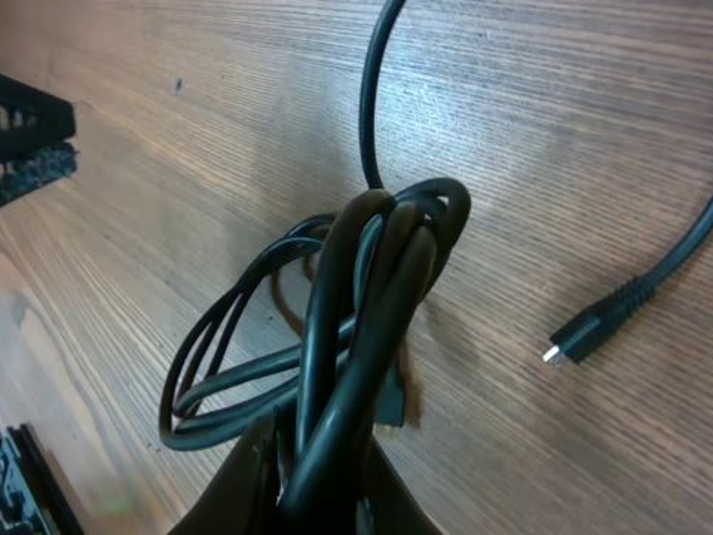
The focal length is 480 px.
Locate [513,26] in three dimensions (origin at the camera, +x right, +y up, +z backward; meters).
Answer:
(0.069, 0.106, -0.217)

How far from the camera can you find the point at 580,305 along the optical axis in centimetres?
19.9

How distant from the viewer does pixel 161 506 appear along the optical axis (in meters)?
0.356

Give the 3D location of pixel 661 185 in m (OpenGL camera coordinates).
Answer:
(0.111, 0.030, -0.186)

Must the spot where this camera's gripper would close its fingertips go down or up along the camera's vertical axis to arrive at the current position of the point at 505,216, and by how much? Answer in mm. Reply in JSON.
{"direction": "up", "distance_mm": 57}

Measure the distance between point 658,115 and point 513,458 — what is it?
147mm

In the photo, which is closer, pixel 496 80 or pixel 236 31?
pixel 496 80

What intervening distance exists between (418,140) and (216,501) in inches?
8.24

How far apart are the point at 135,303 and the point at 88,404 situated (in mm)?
125

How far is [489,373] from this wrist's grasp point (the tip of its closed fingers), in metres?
0.142

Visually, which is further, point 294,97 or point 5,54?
point 5,54

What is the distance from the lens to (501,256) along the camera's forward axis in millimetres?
217

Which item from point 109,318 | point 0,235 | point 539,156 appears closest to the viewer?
point 539,156

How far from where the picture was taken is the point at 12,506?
44.6 cm

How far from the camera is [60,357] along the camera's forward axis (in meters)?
0.461

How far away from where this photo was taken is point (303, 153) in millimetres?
284

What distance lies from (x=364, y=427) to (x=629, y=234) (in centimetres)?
16.0

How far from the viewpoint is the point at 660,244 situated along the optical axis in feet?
0.608

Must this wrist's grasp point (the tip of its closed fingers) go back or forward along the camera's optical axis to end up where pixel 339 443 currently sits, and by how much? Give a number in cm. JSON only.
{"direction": "back", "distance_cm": 2.4}

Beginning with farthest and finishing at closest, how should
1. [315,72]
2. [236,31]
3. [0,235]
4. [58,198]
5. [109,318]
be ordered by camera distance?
[0,235]
[58,198]
[109,318]
[236,31]
[315,72]

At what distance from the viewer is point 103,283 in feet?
1.357

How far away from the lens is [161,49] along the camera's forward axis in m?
0.374

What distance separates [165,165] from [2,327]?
14.93 inches

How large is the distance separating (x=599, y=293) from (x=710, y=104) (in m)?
0.075

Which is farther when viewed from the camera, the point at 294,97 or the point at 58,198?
the point at 58,198

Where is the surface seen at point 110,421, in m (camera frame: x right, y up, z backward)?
(-0.214, -0.134, -0.401)

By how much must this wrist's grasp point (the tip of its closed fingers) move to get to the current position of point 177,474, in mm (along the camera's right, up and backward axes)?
(-124, -119, -250)
